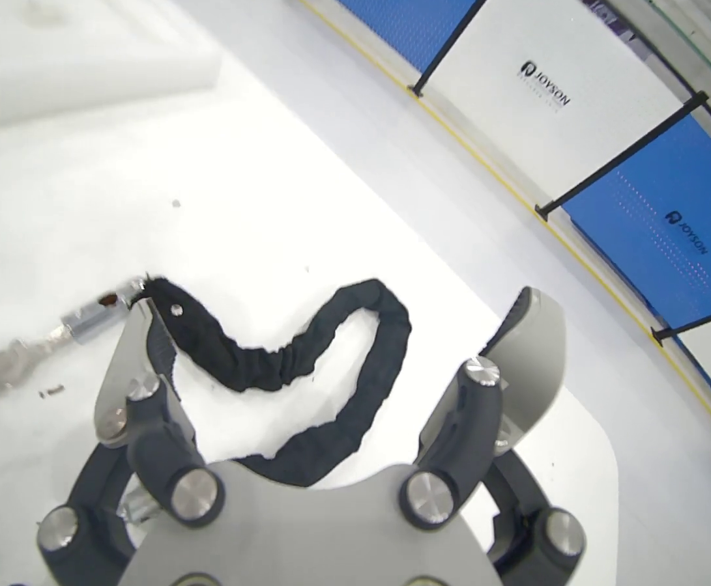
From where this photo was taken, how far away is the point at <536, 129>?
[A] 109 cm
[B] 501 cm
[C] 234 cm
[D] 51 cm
[C] 234 cm
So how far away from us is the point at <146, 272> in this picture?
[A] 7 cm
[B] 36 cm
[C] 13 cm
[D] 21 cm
[D] 21 cm
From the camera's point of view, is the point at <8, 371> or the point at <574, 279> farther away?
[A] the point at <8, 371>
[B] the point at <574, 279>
[B] the point at <574, 279>
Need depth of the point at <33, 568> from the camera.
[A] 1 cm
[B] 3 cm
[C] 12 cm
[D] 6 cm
[C] 12 cm
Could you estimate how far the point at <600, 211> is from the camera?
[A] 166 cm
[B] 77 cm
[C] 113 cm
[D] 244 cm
[D] 244 cm
